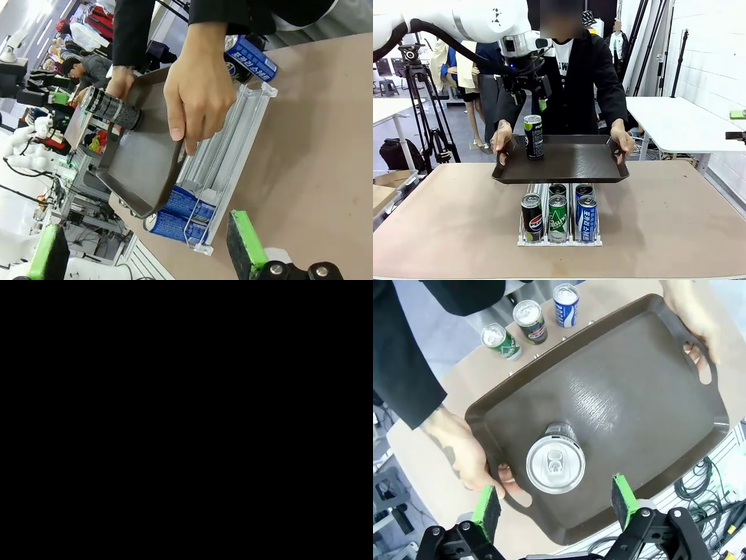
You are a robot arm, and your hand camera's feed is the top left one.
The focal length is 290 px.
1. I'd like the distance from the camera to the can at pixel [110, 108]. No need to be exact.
25 inches
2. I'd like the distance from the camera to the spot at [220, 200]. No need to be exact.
24 inches
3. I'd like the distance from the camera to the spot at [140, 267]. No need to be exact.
40 inches
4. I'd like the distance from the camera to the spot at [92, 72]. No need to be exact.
109 inches
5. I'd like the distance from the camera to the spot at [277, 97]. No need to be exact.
24 inches
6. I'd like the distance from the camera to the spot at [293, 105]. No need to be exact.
22 inches
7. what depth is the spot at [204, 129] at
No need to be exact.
16 inches
